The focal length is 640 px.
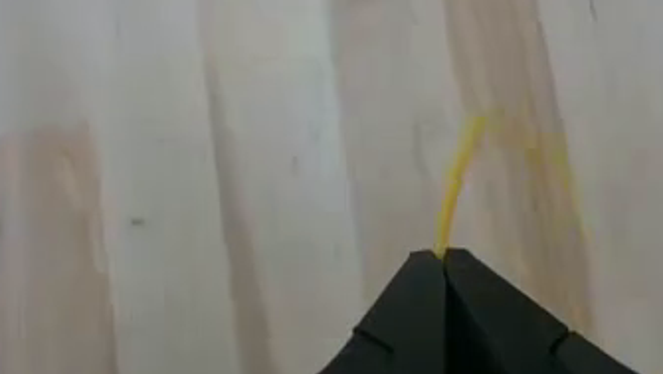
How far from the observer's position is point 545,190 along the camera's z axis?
0.222 metres

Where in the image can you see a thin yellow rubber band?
(454, 188)

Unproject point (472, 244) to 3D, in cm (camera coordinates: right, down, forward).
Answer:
(5.0, 2.0, 22.4)

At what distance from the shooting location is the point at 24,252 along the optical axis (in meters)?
0.240

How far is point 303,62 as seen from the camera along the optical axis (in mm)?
235

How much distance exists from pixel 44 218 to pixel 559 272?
18.5cm

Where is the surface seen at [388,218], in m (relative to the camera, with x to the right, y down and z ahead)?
(0.021, 0.011, 0.228)

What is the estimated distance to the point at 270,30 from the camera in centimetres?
23.7

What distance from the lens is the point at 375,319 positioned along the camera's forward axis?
0.078 meters

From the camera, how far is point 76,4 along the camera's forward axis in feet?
0.804

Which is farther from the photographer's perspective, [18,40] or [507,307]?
[18,40]

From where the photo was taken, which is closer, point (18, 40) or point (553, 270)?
point (553, 270)

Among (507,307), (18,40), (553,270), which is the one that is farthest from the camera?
(18,40)

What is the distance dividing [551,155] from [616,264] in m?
0.044

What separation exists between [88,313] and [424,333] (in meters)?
0.191

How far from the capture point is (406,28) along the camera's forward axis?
0.759 feet

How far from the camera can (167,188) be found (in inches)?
9.32

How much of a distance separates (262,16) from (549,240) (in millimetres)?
132
